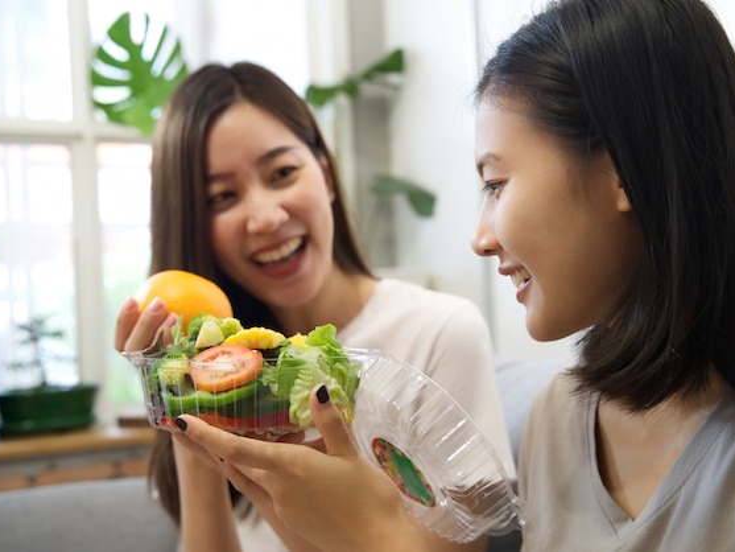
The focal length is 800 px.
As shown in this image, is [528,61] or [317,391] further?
[528,61]

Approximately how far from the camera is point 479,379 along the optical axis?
1.24 m

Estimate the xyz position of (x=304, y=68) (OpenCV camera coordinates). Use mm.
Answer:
(-226, -742, 2867)

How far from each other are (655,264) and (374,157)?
208 cm

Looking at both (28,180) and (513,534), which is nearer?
(513,534)

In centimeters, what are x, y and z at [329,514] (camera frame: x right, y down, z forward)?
(-4, 23, 78)

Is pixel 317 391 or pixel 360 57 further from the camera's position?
pixel 360 57

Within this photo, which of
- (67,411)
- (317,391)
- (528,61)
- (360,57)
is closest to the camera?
(317,391)

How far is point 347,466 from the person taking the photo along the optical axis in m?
0.77

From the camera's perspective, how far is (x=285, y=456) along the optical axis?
74 cm

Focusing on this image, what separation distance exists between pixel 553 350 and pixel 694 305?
1.09 metres

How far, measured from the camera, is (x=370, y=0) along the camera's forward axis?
2.79 meters

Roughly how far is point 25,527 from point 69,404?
2.26ft

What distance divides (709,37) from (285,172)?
2.34ft

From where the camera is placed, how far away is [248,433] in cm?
76

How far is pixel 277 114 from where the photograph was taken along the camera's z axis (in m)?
1.32

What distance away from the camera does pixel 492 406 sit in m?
1.22

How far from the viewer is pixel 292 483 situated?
0.75 meters

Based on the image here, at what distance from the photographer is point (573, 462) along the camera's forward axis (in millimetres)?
969

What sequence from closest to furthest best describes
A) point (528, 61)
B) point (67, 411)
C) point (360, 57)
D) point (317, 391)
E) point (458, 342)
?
point (317, 391) < point (528, 61) < point (458, 342) < point (67, 411) < point (360, 57)

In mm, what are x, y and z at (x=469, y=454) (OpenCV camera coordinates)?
(116, 205, 918)

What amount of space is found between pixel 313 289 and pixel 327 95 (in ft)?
4.82

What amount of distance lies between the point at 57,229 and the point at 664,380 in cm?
231
